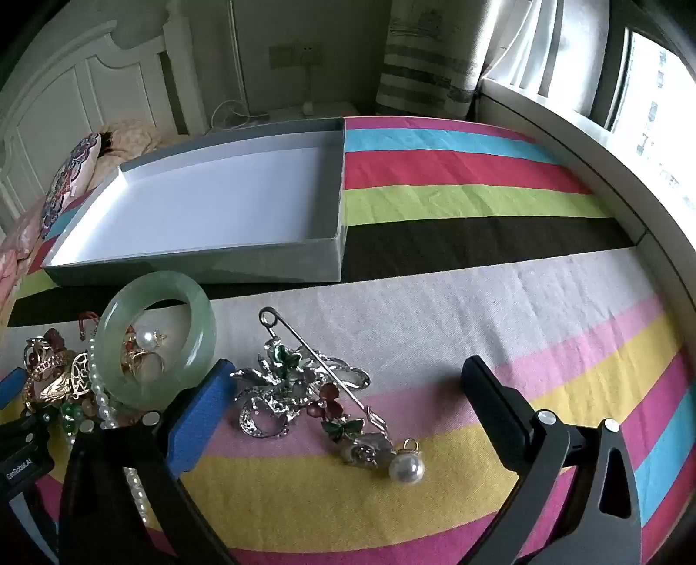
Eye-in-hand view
* **pixel (285, 137) z-depth:** 22.5 centimetres
* **less depth (pixel (436, 260) vs pixel (256, 272)):** Pixel (256, 272)
* **viewer distance to pixel (464, 236):** 16.6 centimetres
* **pixel (464, 236) to pixel (136, 398) dist:** 21.4 centimetres
* **pixel (489, 433) to pixel (256, 272) dist:** 12.7 centimetres
* **distance pixel (285, 137) to pixel (436, 260):** 18.5 centimetres
